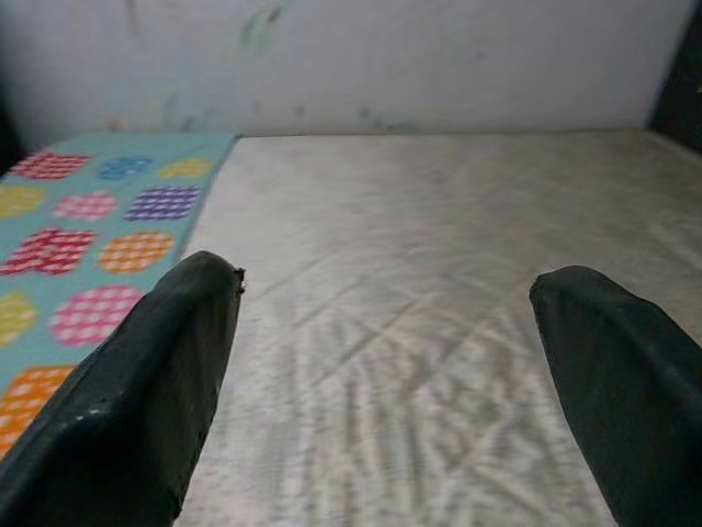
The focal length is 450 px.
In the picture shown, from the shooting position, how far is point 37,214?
2.945 feet

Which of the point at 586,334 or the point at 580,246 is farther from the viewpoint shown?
the point at 580,246

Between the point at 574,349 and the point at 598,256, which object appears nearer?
the point at 574,349

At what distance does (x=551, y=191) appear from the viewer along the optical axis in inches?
39.66

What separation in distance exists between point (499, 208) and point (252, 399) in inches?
25.47

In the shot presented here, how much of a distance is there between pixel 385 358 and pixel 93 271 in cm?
51.9

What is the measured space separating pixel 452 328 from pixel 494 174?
55.8cm

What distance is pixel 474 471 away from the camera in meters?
0.486

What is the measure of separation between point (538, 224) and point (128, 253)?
2.551 feet

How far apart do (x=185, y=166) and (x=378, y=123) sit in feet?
1.786

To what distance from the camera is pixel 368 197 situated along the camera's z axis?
3.196ft

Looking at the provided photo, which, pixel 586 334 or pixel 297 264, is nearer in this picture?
pixel 586 334

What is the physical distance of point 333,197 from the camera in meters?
0.973

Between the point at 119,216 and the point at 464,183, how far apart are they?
29.25 inches

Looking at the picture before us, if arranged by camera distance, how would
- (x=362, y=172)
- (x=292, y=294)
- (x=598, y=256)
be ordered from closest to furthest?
(x=292, y=294) → (x=598, y=256) → (x=362, y=172)

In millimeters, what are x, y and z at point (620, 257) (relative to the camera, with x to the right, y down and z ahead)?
(487, -8, 810)

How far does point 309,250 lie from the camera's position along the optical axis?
81.3cm

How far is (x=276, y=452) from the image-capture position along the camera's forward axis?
500 millimetres

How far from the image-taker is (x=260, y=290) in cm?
72.5

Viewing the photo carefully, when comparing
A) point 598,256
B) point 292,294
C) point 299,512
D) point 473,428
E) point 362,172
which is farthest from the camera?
point 362,172

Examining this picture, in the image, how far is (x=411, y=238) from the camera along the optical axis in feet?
2.775

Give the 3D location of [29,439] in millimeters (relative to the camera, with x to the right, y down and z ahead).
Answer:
(-38, 21, 53)

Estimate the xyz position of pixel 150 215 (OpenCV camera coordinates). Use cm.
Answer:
(-40.2, -9.2, 90.3)
